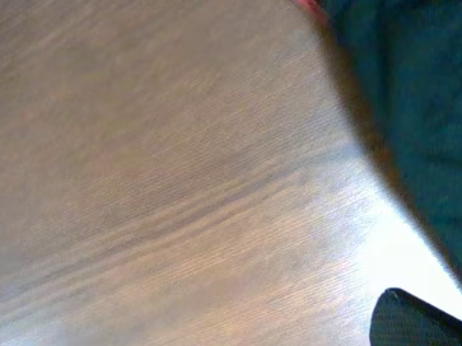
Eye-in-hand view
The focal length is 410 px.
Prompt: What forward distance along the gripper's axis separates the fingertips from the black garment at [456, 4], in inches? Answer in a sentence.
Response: The gripper's remaining advance to be level with the black garment at [456, 4] is 7.2 inches.

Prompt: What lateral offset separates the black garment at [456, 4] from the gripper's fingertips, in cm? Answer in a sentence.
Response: The side offset from the fingertips to the black garment at [456, 4] works out to 16.0 centimeters to the right.

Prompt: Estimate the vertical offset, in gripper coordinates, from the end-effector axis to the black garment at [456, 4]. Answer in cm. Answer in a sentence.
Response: The gripper's vertical error to the black garment at [456, 4], expressed in its own frame, is 5.3 centimeters up.

